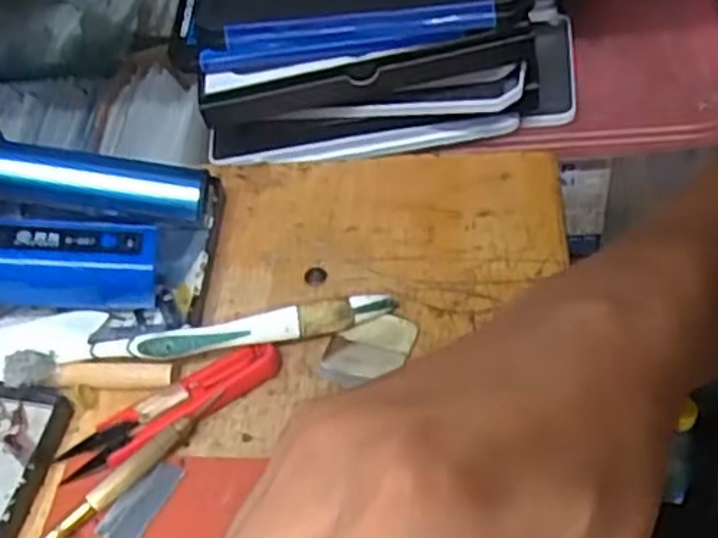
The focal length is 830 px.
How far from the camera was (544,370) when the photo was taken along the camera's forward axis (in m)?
0.201

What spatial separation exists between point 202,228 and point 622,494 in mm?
277

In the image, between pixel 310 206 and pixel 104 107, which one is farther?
pixel 104 107

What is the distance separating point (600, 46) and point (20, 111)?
0.448m

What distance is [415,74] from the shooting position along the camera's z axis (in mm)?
433

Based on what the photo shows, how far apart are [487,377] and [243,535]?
0.219 ft

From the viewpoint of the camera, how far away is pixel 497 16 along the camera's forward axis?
0.409m

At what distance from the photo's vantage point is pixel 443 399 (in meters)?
0.189

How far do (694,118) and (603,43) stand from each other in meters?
0.088

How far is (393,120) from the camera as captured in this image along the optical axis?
0.461m

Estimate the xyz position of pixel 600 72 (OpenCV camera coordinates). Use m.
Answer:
(0.146, -0.119, 0.512)

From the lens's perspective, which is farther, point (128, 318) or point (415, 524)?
point (128, 318)

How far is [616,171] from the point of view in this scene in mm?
502

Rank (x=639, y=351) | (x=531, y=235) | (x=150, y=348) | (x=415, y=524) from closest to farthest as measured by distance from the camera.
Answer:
(x=415, y=524) < (x=639, y=351) < (x=150, y=348) < (x=531, y=235)

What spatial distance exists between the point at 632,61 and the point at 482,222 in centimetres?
18.8

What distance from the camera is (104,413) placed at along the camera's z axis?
36.2 centimetres

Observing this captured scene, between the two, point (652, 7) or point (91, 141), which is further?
point (91, 141)

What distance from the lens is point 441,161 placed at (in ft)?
1.421

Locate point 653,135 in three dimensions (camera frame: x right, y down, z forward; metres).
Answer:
(0.164, -0.074, 0.471)

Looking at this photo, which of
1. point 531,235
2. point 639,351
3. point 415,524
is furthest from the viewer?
point 531,235

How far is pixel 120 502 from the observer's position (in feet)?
1.064

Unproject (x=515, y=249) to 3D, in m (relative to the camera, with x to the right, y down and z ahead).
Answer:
(0.073, -0.009, 0.393)

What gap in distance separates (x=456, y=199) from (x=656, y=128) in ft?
0.445
